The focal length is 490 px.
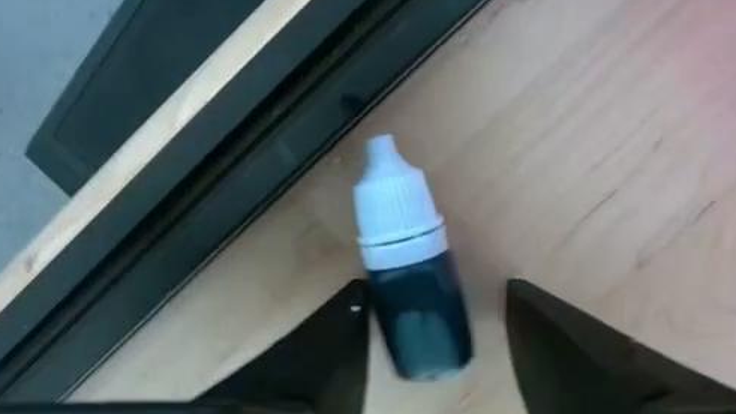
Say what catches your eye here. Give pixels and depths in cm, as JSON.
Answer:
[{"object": "small dropper bottle", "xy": [409, 282], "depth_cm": 9.0}, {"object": "dark frame rail", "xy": [282, 102], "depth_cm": 7.9}]

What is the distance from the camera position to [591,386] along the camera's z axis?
0.068 meters

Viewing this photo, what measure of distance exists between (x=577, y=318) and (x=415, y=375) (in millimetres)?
32

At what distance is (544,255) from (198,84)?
7.2cm

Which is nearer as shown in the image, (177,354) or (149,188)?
(149,188)

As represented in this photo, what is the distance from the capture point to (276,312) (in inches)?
4.16

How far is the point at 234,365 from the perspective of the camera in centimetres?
10.9

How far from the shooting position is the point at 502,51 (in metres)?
0.090

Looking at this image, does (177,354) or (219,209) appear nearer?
(219,209)

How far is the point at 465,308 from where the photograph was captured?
0.320 feet

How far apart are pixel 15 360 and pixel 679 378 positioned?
0.117m

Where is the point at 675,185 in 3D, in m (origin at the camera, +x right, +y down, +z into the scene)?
(0.060, -0.004, 0.092)

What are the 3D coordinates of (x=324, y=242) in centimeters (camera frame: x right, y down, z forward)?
(-0.9, 0.7, 10.1)

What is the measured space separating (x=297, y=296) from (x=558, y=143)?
62mm

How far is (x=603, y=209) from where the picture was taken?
0.309ft

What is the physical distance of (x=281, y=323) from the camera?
0.348 feet

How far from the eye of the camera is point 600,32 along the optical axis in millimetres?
88
